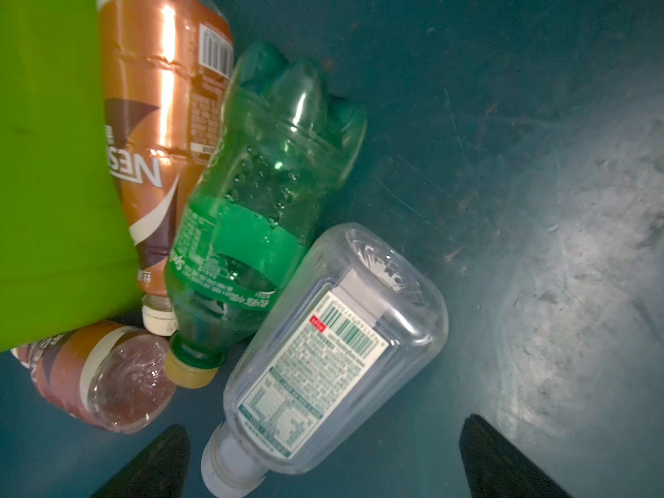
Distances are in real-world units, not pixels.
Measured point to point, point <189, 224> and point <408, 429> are 15.1 cm apart.
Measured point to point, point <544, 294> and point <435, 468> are 10.3 cm apart.
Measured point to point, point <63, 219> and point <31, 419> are 28.3 cm apart.
